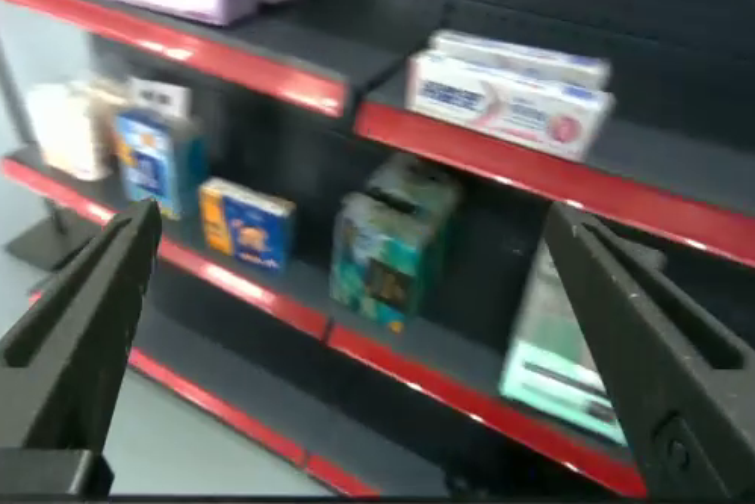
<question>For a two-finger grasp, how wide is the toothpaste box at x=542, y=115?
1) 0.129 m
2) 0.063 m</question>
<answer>2) 0.063 m</answer>
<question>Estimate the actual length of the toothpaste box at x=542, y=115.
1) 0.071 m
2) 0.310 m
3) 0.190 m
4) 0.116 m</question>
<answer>3) 0.190 m</answer>
